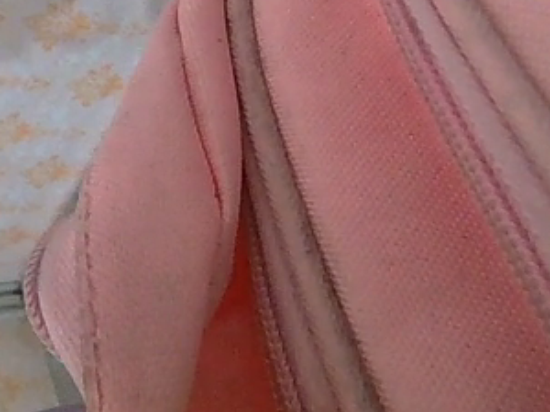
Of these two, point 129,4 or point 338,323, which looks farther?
point 129,4

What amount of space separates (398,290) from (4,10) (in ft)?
1.53

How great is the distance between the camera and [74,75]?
0.59 m

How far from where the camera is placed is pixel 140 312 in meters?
0.09

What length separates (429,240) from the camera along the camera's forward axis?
0.337 feet

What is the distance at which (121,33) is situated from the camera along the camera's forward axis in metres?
0.56

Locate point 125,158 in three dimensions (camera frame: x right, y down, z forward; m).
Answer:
(-0.021, -0.007, 0.098)

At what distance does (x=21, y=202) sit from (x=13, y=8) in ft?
0.97

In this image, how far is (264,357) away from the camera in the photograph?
106 millimetres

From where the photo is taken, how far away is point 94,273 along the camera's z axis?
8.3 cm

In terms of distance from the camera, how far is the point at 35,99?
594 mm

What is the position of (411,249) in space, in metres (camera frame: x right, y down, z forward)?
(0.018, 0.006, 0.103)

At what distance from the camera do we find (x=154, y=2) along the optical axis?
0.55 metres

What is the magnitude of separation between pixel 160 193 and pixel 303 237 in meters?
0.02

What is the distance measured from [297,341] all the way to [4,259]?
816mm

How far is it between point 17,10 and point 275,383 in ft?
1.52

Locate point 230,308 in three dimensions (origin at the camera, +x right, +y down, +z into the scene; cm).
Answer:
(-0.7, 1.5, 10.5)

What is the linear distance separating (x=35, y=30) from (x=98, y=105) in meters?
0.13

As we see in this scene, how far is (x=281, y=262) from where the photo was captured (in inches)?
4.24
